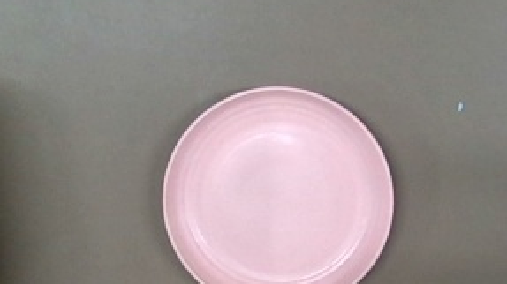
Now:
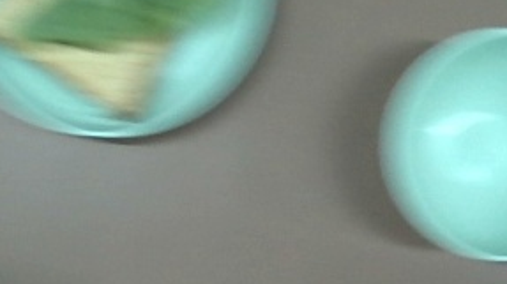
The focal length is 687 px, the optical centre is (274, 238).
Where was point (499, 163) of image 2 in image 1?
out of view
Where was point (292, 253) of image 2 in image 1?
[430, 3]
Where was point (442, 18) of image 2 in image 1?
out of view
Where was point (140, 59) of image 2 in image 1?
out of view
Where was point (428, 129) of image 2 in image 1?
out of view
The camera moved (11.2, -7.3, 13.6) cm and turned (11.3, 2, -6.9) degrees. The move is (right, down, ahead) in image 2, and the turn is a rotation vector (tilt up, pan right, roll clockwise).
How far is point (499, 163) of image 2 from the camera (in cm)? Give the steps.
Same point in image 1: out of view, so can't triangulate
Depth by eye ≈ 43.8 cm
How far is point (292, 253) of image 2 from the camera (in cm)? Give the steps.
Same point in image 1: (430, 3)
Lens distortion: small
With the camera's turn undone = (430, 3) rotated by (-11.3, -2, 6.9) degrees = (417, 165)
Disparity in x = 417 - 292 = 125 px
Pixels from centre = 417 - 274 = 143 px
Depth = (focal length × move right - pixels from centre × move ahead) / disparity = (687 × 11.2 - 143 × 13.6) / 125 = (7694.4 - 1944.8) / 125 = 5749.6 / 125 = 46.0 cm
